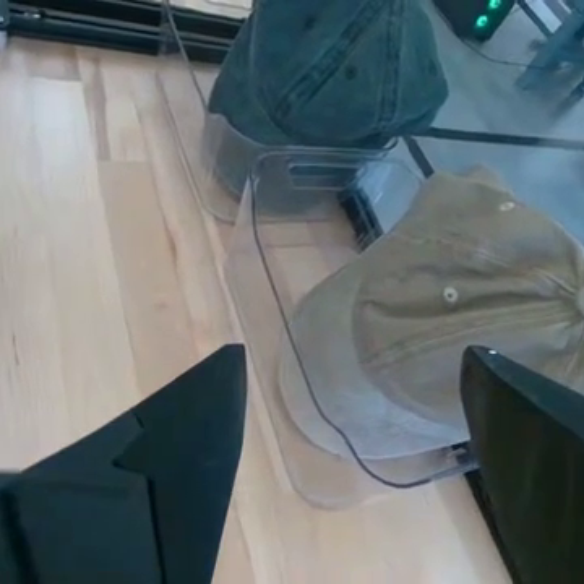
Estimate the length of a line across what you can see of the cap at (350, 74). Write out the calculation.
Actual size ≈ 19.3 cm
Endpoints: (219, 74), (443, 74)
Size in pixels = 443 - 219 = 224 px
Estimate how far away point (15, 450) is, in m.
0.320
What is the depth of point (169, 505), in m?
0.063
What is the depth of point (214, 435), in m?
0.080
